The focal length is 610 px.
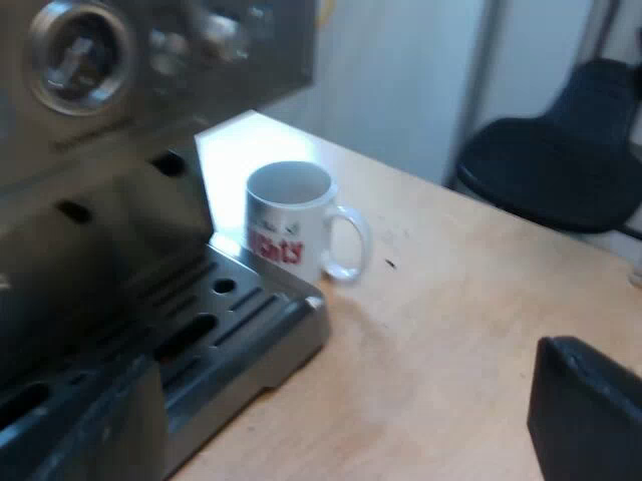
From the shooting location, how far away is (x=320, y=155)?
0.757m

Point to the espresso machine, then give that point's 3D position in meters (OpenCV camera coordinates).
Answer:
(120, 110), at (-0.090, -0.063, 0.265)

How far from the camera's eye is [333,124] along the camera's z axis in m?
1.589

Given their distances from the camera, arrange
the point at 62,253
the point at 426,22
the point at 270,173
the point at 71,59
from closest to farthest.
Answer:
the point at 71,59, the point at 62,253, the point at 270,173, the point at 426,22

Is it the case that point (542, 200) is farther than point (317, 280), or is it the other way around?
point (542, 200)

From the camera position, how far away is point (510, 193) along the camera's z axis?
1.043 m

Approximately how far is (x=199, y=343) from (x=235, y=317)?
0.113ft

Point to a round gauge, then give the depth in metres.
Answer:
(78, 54), 0.241 metres

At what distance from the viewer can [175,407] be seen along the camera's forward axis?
38.1cm

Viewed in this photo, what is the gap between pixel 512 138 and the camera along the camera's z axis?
1.197 m

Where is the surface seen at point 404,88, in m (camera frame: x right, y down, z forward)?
(0.173, -0.383, 1.397)

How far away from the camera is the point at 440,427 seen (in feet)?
1.468

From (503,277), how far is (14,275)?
1.373 feet

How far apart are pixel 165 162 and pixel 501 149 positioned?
910mm

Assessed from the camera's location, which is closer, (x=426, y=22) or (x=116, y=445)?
(x=116, y=445)

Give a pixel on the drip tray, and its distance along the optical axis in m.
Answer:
[251, 320], 0.442 m

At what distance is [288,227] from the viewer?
508 millimetres

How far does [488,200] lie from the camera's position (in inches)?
42.80

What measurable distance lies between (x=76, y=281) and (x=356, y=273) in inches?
9.37

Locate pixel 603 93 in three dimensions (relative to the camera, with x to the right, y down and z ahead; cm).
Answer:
(52.6, -31.2, 117.7)

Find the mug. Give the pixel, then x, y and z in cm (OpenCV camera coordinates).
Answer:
(291, 220), at (-3.1, -2.9, 50.3)

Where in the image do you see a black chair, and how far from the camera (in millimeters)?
(562, 160), 1137 millimeters
